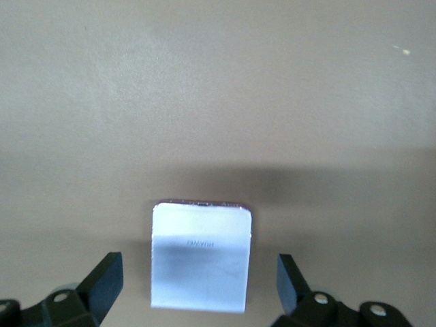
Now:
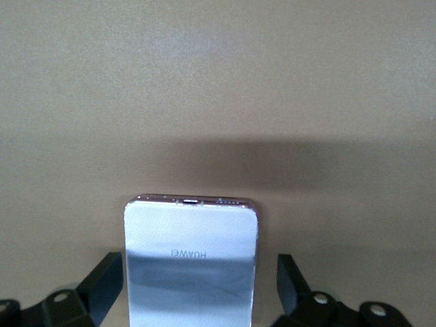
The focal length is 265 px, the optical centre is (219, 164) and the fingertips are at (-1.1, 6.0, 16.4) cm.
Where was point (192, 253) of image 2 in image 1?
[203, 242]
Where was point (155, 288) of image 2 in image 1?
[174, 270]
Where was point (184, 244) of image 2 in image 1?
[197, 235]
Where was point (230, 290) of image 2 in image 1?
[230, 272]
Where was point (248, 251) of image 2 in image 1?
[245, 241]
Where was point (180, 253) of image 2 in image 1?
[194, 243]
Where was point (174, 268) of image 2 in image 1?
[189, 254]
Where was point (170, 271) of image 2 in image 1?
[186, 256]
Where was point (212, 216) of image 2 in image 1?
[218, 215]
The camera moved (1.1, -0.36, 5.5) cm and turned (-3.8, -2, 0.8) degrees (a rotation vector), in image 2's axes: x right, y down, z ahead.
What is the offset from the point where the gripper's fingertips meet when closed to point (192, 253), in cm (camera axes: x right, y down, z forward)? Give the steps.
In image 1: (203, 242)
Lens distortion: small
Corrected for the turn = (203, 242) rotated by (3.8, 2, -0.8) degrees = (213, 223)
Shift in y = 223 - 253 = -30 px
Pixels from centre = 223 - 164 = 59 px
Depth = (focal length · move down - pixels from centre · move ahead) / shift = (265 · (-0.36) - 59 · 5.5) / (-30) = (-95.4 - 324.5) / (-30) = -419.9 / (-30) = 14.0 cm
Right of the camera = (x - centre x) · depth / focal length = (192 - 219) · 14.0 / 265 = -1.4 cm
Down from the camera = (y - centre y) · depth / focal length = (253 - 164) · 14.0 / 265 = 4.7 cm
Offset = (right, down, depth) - fingertips = (-1.4, 4.7, 14.0) - (-1.1, 6.0, 16.4) = (-0.3, -1.3, -2.4) cm
Is that point where the fingertips would close? maybe
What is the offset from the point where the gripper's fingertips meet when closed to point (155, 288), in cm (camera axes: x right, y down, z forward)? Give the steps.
In image 1: (174, 270)
Lens distortion: small
Corrected for the turn = (174, 270) rotated by (3.8, 2, -0.8) degrees = (186, 250)
Shift in y = 250 - 288 = -38 px
Pixels from centre = 250 - 164 = 86 px
Depth = (focal length · move down - pixels from centre · move ahead) / shift = (265 · (-0.36) - 86 · 5.5) / (-38) = (-95.4 - 473) / (-38) = -568.4 / (-38) = 15.0 cm
Right of the camera = (x - centre x) · depth / focal length = (155 - 219) · 15.0 / 265 = -3.6 cm
Down from the camera = (y - centre y) · depth / focal length = (288 - 164) · 15.0 / 265 = 7.0 cm
Offset = (right, down, depth) - fingertips = (-3.6, 7.0, 15.0) - (-1.1, 6.0, 16.4) = (-2.5, 1.0, -1.4) cm
Is that point where the fingertips would close? maybe
